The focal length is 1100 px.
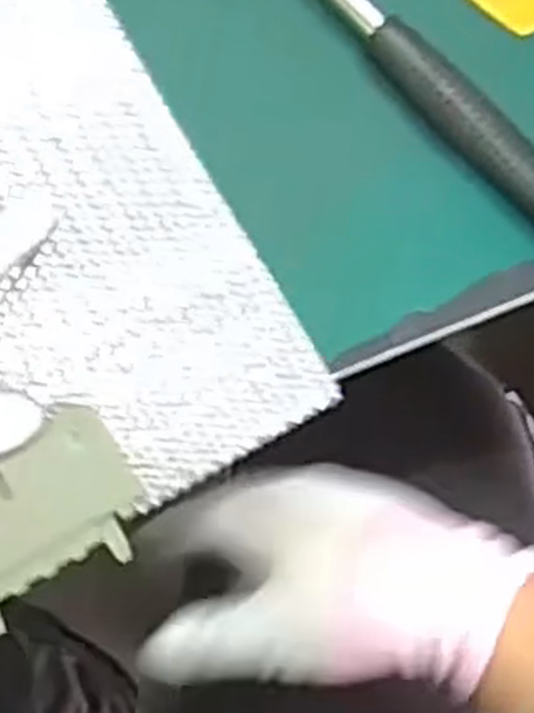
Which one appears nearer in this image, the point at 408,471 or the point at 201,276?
the point at 201,276

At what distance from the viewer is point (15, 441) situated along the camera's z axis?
0.384m

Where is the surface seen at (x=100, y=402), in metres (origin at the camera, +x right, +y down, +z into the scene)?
(-0.061, 0.017, 0.399)

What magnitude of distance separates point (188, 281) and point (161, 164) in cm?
4.6

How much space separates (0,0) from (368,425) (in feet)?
1.062

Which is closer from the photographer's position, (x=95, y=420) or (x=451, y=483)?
(x=95, y=420)

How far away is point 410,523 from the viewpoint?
41.8 centimetres

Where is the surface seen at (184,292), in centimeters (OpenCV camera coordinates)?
(-3.1, -2.4, 40.9)

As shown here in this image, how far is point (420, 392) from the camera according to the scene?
2.181ft

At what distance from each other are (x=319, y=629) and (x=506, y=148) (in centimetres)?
19.3

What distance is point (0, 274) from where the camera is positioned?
383 mm

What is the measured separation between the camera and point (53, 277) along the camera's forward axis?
401mm

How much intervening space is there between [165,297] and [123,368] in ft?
0.101

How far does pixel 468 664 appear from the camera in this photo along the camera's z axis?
0.381m

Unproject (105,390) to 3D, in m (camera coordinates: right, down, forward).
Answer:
(-0.059, 0.012, 0.400)

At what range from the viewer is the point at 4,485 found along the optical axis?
1.265ft

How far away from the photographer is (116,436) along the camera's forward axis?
15.68 inches

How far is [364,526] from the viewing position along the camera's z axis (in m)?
0.408

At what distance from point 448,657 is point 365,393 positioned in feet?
0.930

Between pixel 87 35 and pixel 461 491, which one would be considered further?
pixel 461 491

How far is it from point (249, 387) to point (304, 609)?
0.085 meters
